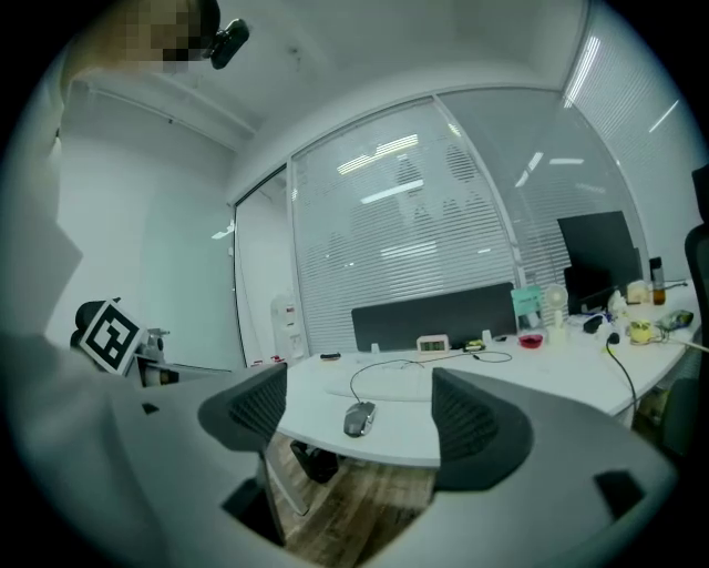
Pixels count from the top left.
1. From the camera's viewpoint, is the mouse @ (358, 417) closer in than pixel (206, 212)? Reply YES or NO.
YES
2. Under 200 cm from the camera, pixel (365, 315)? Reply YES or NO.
YES
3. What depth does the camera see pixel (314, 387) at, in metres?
Depth: 0.541 m.
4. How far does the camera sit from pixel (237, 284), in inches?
It's 62.9 in away.
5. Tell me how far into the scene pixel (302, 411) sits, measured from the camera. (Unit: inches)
I'd say 15.6 in.
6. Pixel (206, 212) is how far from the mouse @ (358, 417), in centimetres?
I'd say 209.3 cm.
